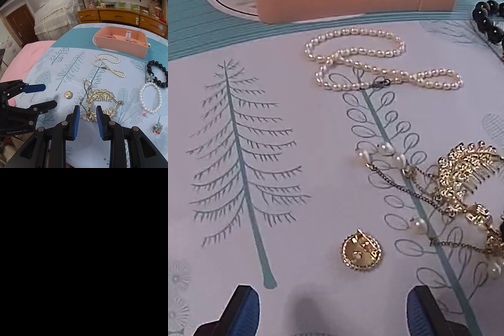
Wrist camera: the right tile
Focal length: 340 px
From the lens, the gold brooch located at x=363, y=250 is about 16.6 cm away.
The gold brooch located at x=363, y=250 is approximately 2.0 cm in width.
